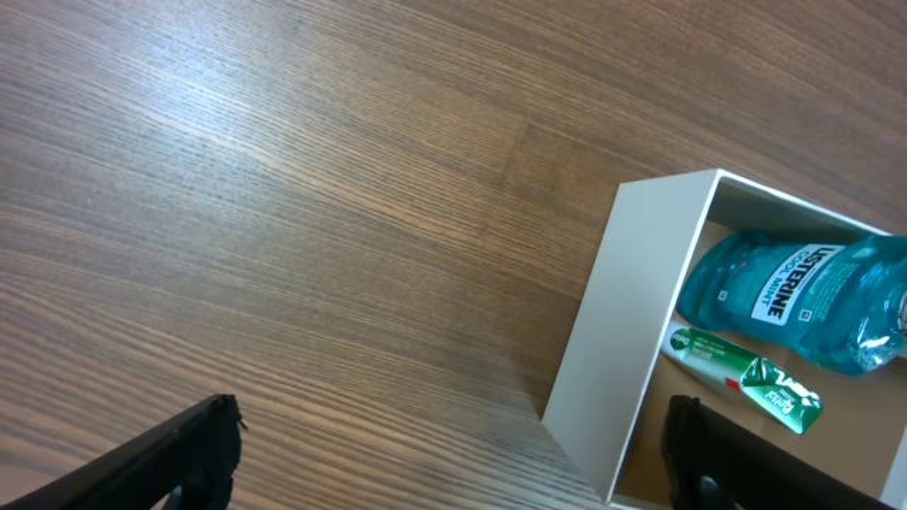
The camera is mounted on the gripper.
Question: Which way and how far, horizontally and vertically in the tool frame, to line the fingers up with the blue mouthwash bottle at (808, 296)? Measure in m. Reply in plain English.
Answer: To line the gripper up with the blue mouthwash bottle at (808, 296) in its own frame, it should move 0.189 m right and 0.053 m down.

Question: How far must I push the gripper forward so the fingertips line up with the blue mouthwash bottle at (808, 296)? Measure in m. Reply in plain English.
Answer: The approach-axis offset between the TCP and the blue mouthwash bottle at (808, 296) is 0.137 m.

